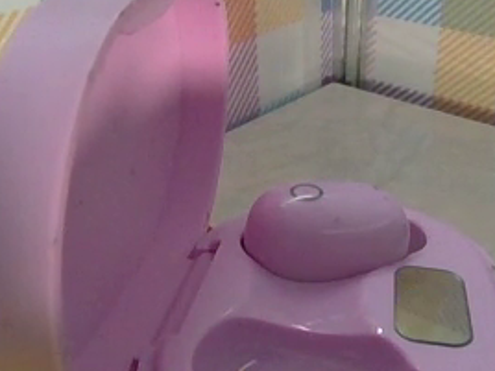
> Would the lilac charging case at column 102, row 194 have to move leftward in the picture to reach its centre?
no
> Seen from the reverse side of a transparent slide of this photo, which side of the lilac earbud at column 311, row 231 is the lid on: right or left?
right
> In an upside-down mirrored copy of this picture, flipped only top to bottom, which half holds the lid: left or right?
left
